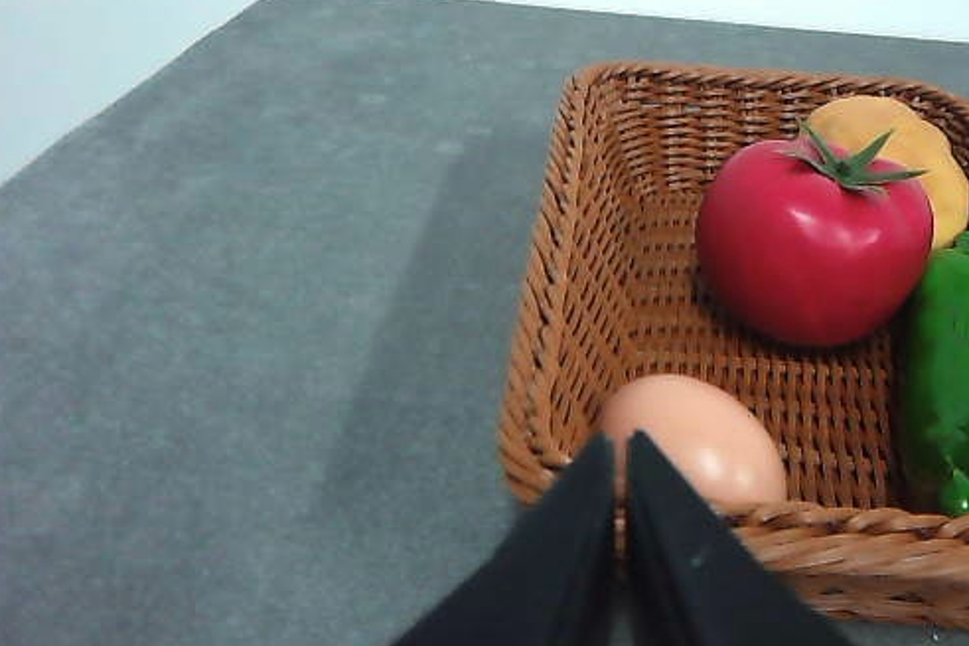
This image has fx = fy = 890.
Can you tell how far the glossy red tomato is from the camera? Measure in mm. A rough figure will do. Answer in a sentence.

The glossy red tomato is at a depth of 295mm.

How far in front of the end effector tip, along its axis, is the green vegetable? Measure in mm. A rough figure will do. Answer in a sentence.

The axial distance from the jaws to the green vegetable is 157mm.

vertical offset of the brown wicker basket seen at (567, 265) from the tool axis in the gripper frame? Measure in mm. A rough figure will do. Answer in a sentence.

The up/down move of the end effector in its own frame that lines it up with the brown wicker basket seen at (567, 265) is 34mm down.

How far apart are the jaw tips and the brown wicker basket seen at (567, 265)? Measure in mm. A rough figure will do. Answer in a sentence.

The distance separating the brown wicker basket from the fingertips is 162mm.

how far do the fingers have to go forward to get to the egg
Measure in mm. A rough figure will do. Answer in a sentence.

The approach-axis offset between the TCP and the egg is 100mm.

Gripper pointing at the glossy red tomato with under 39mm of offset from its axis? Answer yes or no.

No

